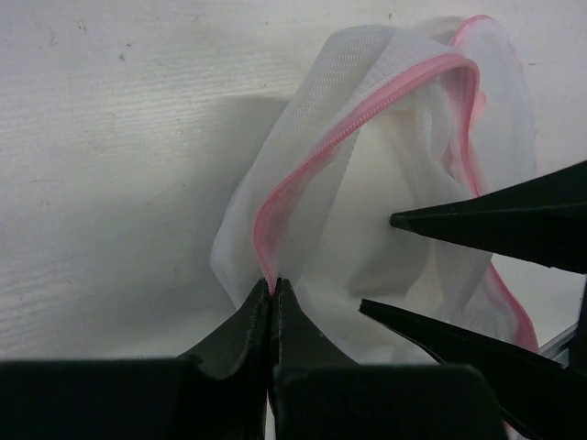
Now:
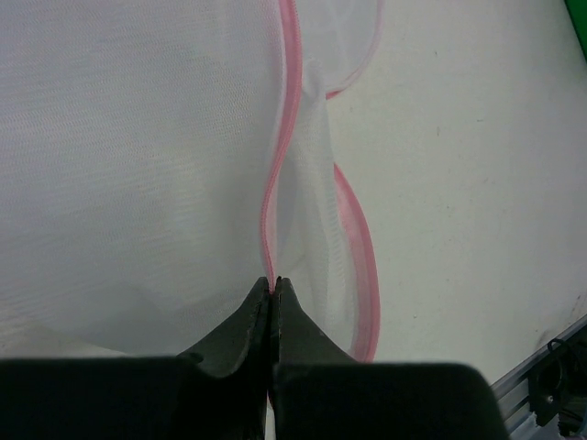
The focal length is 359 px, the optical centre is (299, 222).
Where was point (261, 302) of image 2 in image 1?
on the gripper
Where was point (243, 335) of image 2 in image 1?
on the gripper
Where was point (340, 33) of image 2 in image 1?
out of view
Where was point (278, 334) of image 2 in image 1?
on the gripper
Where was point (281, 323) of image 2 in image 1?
on the gripper
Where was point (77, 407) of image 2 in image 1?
on the gripper
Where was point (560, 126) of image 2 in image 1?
out of view
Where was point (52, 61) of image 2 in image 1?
out of view
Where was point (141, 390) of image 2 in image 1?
on the gripper
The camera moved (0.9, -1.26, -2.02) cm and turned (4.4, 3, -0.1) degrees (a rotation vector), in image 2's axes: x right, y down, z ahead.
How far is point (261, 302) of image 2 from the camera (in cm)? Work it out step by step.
Same point in image 1: it moves with the camera, so can't triangulate
Depth ≈ 11.2 cm
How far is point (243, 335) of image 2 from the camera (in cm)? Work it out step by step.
Same point in image 1: it moves with the camera, so can't triangulate
Depth ≈ 8.7 cm
